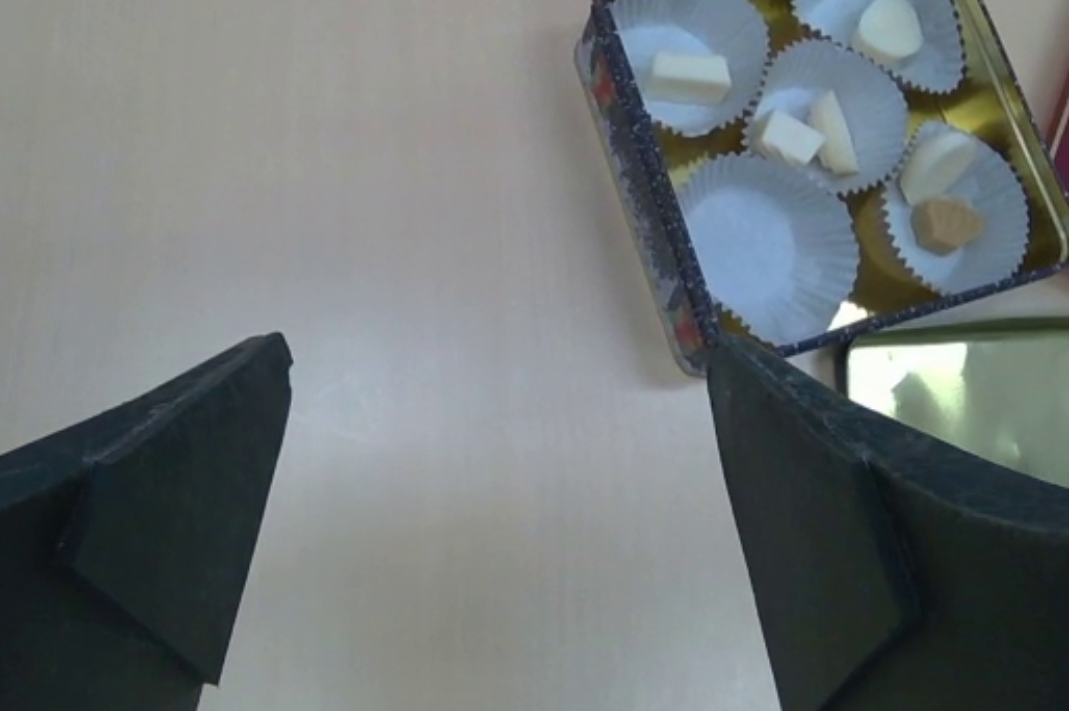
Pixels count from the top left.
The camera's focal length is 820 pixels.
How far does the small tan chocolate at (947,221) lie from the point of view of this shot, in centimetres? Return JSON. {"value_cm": 36.3}
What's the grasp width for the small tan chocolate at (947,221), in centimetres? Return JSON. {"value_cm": 2.7}
